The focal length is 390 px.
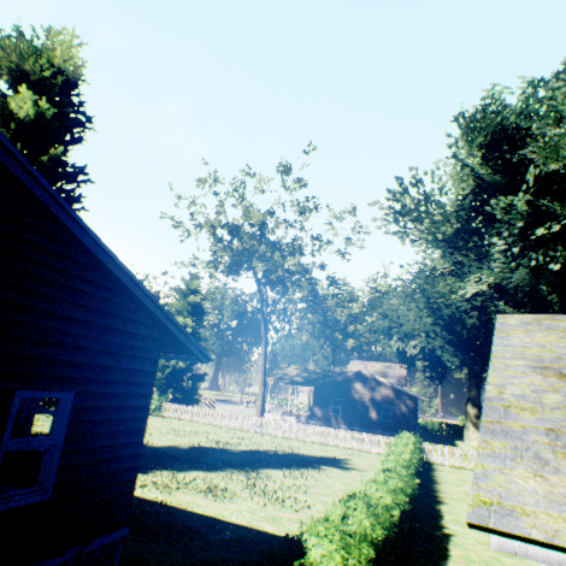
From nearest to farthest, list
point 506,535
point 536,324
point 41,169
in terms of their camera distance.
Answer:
point 506,535, point 536,324, point 41,169

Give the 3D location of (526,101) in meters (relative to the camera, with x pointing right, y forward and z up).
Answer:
(10.27, 16.83, 7.69)

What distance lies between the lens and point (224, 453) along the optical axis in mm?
22079

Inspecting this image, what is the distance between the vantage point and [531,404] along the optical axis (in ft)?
10.1

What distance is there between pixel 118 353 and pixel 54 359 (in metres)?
1.36

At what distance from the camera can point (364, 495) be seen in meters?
9.17

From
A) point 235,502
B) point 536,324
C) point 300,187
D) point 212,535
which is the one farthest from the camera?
point 300,187

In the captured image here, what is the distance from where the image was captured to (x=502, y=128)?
15225 millimetres

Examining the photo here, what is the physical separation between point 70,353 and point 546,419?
6281 mm

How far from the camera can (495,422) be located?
2.77 m

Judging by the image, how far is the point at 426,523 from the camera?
550 inches

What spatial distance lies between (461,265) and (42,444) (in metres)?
17.2

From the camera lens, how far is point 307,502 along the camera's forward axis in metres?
14.5

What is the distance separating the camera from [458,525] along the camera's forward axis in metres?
14.2

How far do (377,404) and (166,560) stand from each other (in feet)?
109

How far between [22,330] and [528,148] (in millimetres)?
16741

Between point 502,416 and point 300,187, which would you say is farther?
point 300,187

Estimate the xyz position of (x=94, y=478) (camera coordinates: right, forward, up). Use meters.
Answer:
(-3.33, 6.63, -3.44)

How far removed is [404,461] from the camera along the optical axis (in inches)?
607

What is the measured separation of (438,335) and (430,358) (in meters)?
5.36

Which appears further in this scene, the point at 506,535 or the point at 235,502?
the point at 235,502

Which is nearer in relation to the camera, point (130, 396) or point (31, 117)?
point (130, 396)

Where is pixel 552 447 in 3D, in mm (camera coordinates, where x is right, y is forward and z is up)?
(1594, 2378, -980)
